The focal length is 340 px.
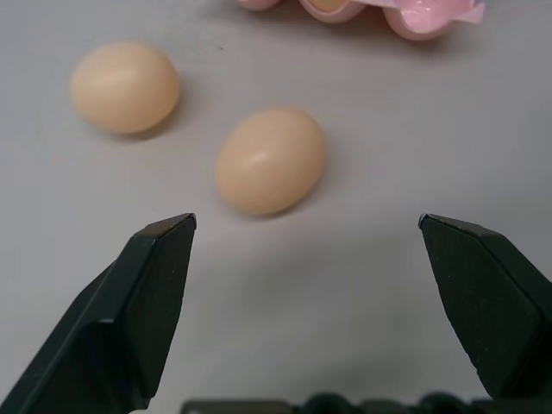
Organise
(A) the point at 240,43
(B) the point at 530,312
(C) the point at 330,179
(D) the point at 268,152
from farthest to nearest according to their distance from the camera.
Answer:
(A) the point at 240,43, (C) the point at 330,179, (D) the point at 268,152, (B) the point at 530,312

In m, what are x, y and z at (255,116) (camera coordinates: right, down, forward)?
(-0.008, -0.036, 0.131)

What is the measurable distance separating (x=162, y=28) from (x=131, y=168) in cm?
8.9

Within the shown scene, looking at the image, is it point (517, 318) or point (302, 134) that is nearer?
point (517, 318)

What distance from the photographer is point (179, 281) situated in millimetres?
86

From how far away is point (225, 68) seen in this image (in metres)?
0.173

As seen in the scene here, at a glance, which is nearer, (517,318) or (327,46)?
(517,318)

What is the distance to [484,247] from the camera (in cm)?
7.3

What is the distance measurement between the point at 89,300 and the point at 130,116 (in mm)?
105

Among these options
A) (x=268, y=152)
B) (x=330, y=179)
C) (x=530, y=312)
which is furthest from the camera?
(x=330, y=179)

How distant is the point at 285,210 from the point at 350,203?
0.089 feet

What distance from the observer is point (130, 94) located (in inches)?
5.54

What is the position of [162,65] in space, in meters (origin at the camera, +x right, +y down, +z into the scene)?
(-0.051, -0.064, 0.149)

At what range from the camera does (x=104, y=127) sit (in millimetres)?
147

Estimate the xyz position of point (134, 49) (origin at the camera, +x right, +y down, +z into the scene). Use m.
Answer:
(-0.062, -0.070, 0.145)

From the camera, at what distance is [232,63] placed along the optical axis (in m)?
0.174

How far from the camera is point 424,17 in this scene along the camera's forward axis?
0.503 feet

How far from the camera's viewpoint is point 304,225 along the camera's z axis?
0.139 m

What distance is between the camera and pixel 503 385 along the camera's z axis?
0.219 ft

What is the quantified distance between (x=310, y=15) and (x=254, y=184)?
115 millimetres

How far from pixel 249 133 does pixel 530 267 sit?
92 mm

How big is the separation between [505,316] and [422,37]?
139 mm

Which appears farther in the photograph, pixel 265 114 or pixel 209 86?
pixel 209 86
